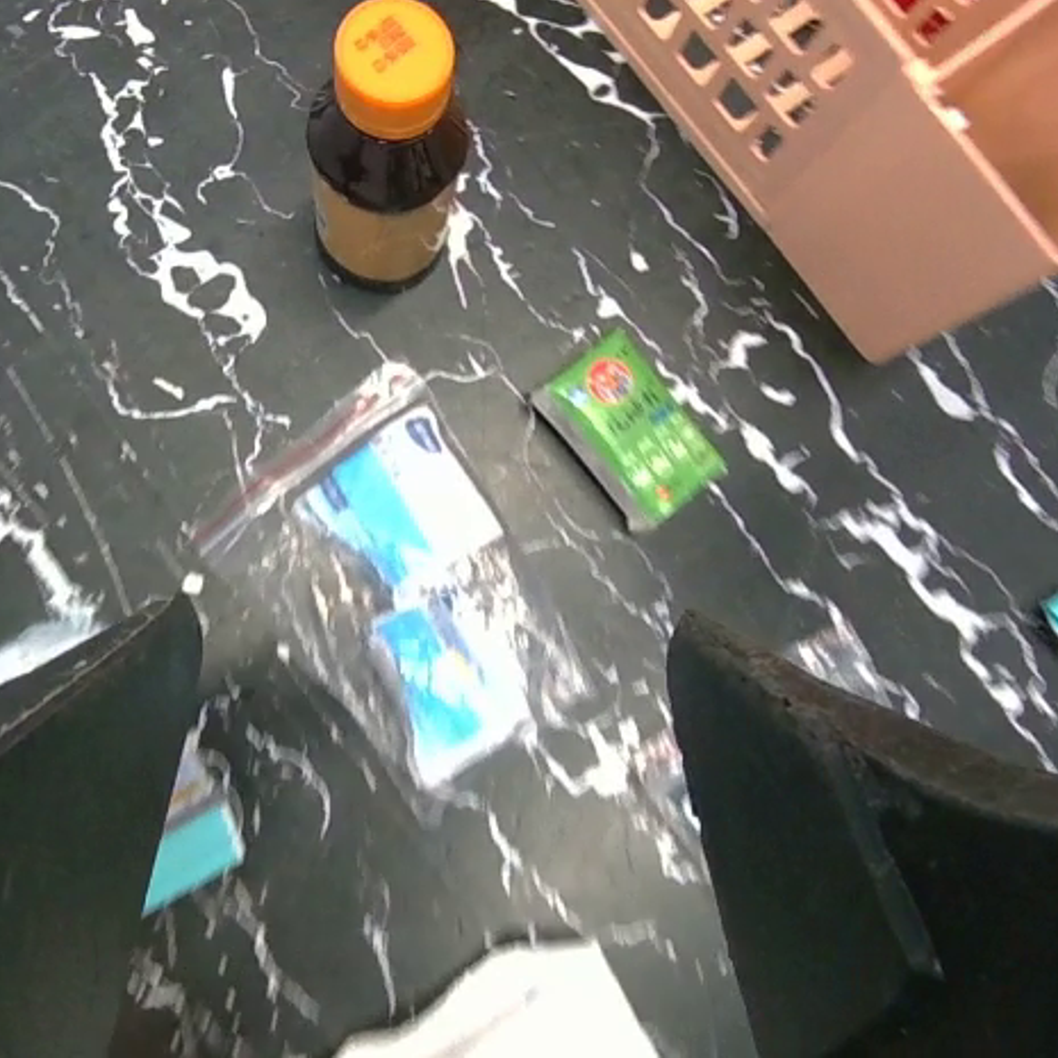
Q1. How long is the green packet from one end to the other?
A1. Looks like 5.7 cm.

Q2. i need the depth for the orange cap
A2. Close to 21.1 cm.

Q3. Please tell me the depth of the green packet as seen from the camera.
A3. 28.5 cm from the camera.

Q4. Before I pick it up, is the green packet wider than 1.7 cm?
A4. yes

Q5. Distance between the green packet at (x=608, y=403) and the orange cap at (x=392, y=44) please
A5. roughly 12.5 cm

